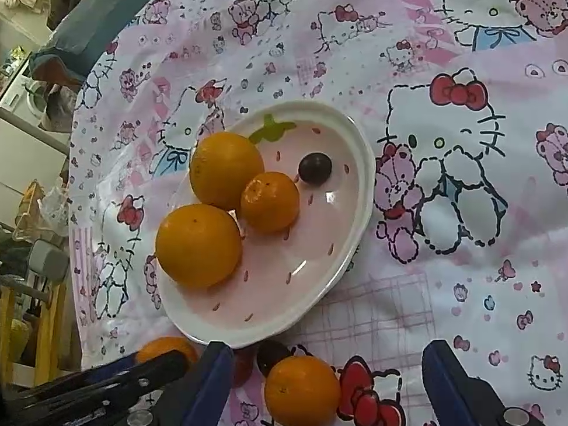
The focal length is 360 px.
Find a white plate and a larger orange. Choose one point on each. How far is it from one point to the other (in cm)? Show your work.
White plate: pixel (285, 272), depth ≈ 24.7 cm
Larger orange: pixel (197, 245), depth ≈ 23.5 cm
Gap in the image plane ≈ 6.2 cm
Depth gap = 24.7 - 23.5 = 1.2 cm
Distance = sqrt(gap in the image plane^2 + depth gap^2) = sqrt(6.2^2 + 1.2^2) = 6.3 cm
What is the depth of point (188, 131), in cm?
35.6
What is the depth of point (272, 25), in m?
0.360
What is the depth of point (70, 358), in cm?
122.1
